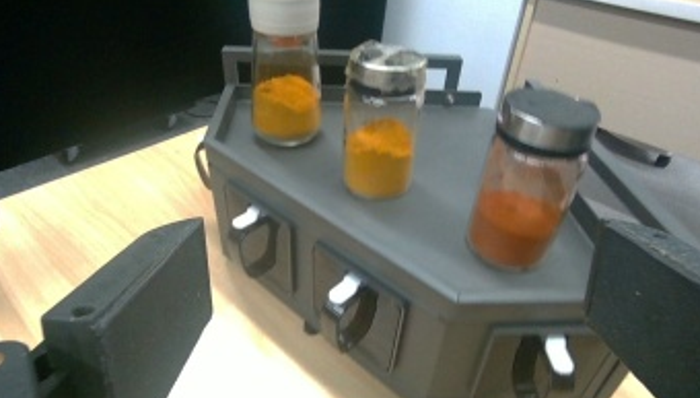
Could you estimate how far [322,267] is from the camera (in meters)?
0.33

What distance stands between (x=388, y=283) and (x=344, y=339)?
0.215 ft

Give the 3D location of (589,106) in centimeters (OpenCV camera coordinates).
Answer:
(14.0, -5.4, 25.8)

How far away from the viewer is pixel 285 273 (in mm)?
385

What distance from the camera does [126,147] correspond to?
1.83m

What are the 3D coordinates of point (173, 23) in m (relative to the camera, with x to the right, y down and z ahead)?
(-0.652, -0.648, 1.677)

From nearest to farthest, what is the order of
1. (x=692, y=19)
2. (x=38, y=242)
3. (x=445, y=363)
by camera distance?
(x=445, y=363)
(x=38, y=242)
(x=692, y=19)

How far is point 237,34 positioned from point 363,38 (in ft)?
1.76

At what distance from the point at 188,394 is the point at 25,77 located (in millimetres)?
1502

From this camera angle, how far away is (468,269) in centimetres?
29.7

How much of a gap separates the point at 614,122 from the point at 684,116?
0.20 m

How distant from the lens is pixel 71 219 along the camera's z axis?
1.658 ft

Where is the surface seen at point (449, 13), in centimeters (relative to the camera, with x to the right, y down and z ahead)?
(38.9, -72.0, 174.9)

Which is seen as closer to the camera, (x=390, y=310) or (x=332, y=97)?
(x=390, y=310)

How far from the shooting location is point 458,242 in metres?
0.32

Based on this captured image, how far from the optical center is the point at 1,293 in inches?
16.31

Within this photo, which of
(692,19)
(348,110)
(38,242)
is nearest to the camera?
(348,110)

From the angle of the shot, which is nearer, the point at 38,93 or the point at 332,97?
the point at 332,97

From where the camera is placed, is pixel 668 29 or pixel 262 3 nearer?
pixel 262 3

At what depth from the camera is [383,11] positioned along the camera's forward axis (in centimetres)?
196.3

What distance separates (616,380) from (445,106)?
31.1 cm

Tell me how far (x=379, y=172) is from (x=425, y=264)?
0.270ft

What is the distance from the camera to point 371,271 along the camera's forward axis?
0.978 feet
